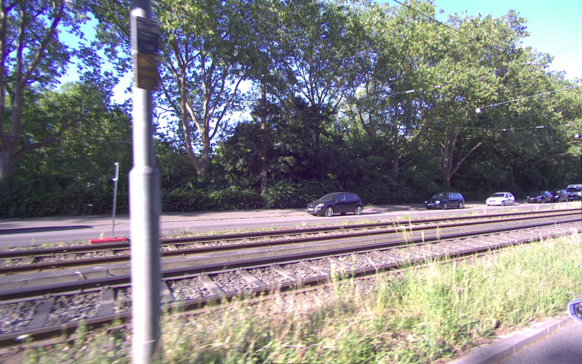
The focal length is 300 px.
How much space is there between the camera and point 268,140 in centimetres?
2246

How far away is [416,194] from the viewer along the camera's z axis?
32.9 metres

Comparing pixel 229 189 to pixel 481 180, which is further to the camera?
pixel 481 180

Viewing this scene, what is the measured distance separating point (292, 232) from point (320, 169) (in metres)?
18.0

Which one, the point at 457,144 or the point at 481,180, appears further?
the point at 457,144

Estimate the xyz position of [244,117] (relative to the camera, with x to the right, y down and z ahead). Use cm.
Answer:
(-443, -584, 2719)

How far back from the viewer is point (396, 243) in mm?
7428

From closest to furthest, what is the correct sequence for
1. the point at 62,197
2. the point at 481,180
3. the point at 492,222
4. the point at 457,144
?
the point at 492,222
the point at 62,197
the point at 481,180
the point at 457,144

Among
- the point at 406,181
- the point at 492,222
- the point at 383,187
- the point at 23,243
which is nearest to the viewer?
the point at 23,243

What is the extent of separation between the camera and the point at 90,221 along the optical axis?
14.1 metres

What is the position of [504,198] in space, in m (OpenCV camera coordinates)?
(23.28, 1.51, 32.84)

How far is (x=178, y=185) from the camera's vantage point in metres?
20.3

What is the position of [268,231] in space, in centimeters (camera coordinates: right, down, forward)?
(-76, 138, 901)

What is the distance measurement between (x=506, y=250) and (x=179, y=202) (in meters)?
18.2

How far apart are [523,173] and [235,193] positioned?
159 ft

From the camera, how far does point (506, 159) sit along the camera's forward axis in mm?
45157

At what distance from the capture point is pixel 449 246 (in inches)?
292

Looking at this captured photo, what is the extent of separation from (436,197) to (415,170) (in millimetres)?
6207

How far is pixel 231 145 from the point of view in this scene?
935 inches

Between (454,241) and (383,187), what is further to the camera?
(383,187)

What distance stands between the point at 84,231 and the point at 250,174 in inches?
510

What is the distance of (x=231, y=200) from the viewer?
21457mm

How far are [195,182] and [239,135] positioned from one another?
4523 millimetres
